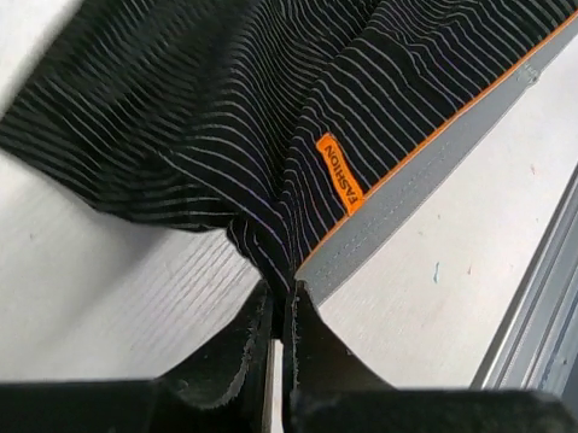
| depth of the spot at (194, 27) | 267 millimetres. |
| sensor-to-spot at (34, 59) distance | 231 millimetres. |
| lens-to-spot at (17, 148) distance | 223 millimetres. |
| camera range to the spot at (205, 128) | 236 millimetres. |
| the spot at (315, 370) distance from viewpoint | 80 millimetres. |
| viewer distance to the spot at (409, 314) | 330 millimetres. |
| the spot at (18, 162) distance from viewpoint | 224 millimetres. |
